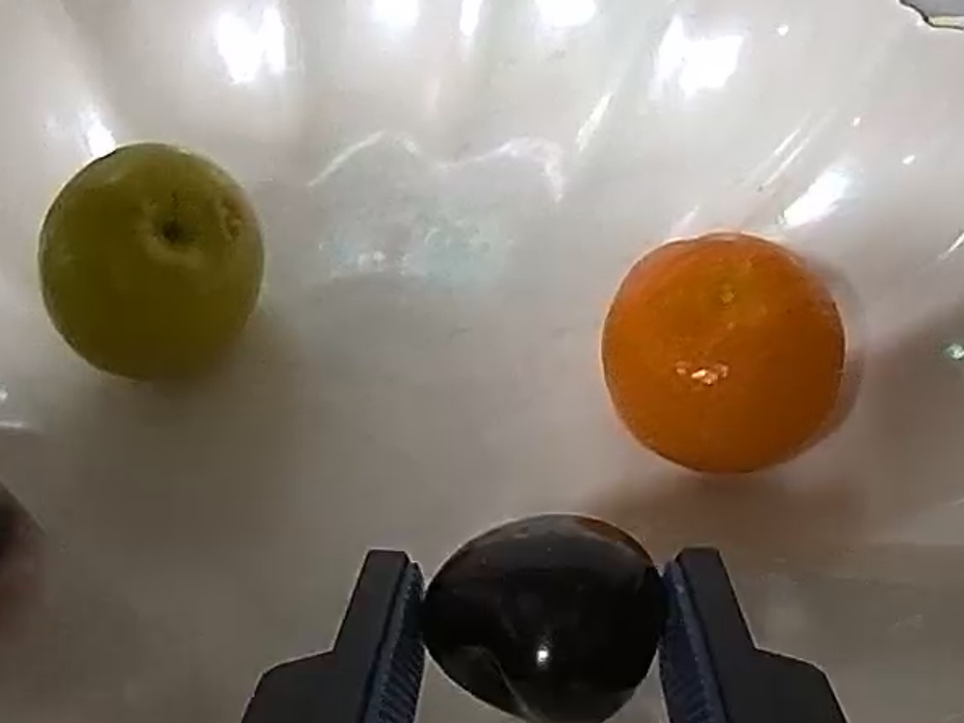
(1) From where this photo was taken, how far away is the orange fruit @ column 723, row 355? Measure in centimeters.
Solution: 17 centimeters
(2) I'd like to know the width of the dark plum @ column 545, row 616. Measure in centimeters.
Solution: 3 centimeters
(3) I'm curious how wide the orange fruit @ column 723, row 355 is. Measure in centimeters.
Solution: 4 centimeters
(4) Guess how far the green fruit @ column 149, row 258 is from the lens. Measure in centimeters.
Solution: 18 centimeters
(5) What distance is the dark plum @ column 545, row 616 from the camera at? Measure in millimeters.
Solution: 108 millimeters
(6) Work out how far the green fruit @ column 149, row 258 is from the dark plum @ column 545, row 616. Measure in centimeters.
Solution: 11 centimeters
